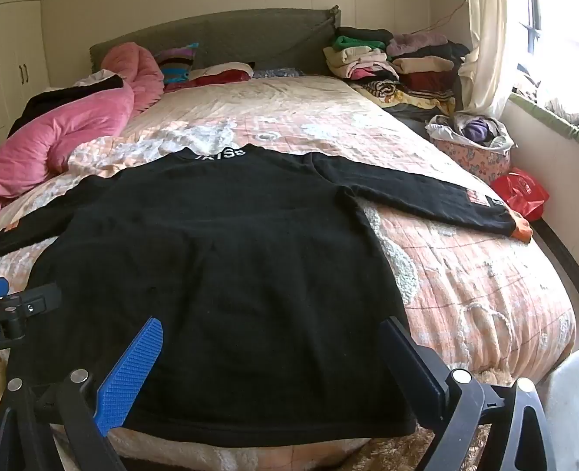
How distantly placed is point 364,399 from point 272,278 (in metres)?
0.14

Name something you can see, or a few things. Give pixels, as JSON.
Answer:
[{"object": "red bag", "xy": [520, 193]}]

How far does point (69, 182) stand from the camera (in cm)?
45.4

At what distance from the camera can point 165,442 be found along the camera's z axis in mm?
167

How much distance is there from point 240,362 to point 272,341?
3.2cm

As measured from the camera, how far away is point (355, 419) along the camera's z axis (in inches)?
6.71

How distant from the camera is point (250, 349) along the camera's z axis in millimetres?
201

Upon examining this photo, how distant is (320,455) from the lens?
7.47 inches

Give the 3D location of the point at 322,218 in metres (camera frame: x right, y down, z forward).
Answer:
(0.039, -0.020, 0.315)

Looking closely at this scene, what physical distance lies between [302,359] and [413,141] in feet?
1.97

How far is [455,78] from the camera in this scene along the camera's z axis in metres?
1.40

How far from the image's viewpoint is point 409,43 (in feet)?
4.51

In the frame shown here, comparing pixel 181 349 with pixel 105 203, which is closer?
pixel 181 349

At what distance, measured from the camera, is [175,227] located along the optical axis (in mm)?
299

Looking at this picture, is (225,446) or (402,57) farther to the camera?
(402,57)

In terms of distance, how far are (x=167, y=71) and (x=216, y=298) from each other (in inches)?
77.49

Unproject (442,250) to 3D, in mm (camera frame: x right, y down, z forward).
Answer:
(187, 17, 287)

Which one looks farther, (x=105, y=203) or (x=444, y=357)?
(x=105, y=203)
